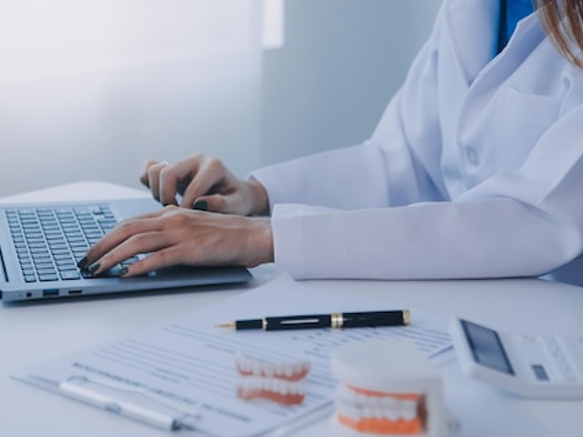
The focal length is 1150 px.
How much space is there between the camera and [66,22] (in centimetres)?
229

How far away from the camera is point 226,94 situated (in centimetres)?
273

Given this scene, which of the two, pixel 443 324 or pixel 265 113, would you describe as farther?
pixel 265 113

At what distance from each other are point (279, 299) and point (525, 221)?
0.27m

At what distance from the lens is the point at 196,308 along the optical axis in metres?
1.08

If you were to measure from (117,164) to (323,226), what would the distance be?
4.63 feet

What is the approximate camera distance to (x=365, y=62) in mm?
3055

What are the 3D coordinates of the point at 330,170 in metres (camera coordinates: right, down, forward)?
(0.05, -0.06, 1.54)

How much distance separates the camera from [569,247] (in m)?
1.15

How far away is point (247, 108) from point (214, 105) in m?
0.11

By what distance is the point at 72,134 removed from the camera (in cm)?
238

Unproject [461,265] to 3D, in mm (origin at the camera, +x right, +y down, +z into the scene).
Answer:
(170, 47, 1151)

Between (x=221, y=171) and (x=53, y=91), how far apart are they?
1.01m

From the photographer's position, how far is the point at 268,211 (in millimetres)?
1475

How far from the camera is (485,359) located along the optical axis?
855 millimetres

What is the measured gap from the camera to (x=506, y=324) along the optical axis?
103 cm

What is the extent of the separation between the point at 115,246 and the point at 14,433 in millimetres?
369

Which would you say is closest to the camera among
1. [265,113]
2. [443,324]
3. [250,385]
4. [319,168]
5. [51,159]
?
[250,385]

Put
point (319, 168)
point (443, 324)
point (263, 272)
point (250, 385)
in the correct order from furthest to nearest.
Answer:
point (319, 168)
point (263, 272)
point (443, 324)
point (250, 385)

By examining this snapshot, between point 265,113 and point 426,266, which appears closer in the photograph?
point 426,266

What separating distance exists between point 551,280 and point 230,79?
5.28 ft

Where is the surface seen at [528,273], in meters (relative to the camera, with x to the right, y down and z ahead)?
(0.24, 0.06, 1.17)

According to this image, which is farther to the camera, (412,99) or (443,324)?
(412,99)
